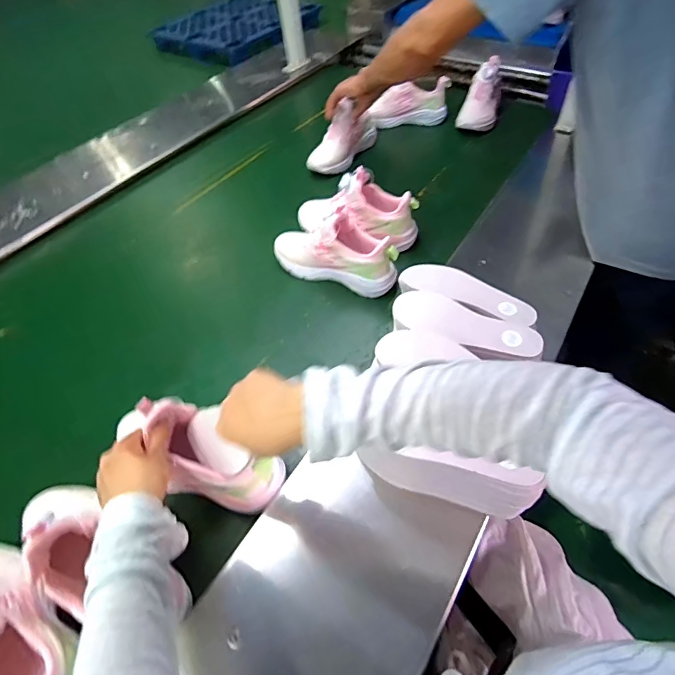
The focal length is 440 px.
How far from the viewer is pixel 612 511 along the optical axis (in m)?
0.264

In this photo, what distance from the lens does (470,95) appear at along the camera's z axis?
110.0cm

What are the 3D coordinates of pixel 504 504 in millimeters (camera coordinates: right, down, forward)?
(186, 183, 488)

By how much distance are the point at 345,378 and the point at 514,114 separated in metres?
1.191

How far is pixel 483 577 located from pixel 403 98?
3.602ft

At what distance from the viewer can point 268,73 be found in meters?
1.367

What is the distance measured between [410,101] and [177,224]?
68.6 centimetres

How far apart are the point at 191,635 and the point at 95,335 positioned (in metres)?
0.532

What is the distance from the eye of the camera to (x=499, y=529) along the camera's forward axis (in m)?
0.667

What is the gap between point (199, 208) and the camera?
998 millimetres

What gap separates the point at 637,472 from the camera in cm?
25.5

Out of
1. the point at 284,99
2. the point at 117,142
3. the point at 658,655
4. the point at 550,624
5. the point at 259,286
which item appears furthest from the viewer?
the point at 284,99

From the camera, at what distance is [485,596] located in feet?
2.018

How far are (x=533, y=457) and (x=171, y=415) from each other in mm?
406

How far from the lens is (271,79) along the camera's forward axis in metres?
1.359

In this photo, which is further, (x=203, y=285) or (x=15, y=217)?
(x=15, y=217)

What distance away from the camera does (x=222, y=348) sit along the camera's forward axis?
0.792m

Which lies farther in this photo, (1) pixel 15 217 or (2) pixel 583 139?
(1) pixel 15 217

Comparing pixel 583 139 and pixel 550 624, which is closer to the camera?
pixel 550 624

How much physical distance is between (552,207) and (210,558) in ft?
3.513

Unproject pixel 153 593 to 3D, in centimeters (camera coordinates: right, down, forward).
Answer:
(-16.3, 22.8, 42.1)

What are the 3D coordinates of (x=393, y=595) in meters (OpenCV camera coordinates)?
(0.083, 0.373, 0.660)

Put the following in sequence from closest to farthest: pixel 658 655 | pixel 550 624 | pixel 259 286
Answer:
pixel 658 655 → pixel 550 624 → pixel 259 286
